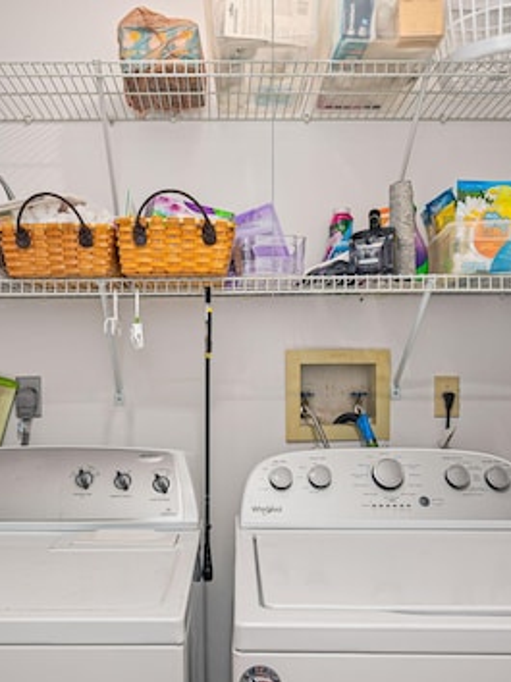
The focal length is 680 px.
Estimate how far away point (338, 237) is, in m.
1.793
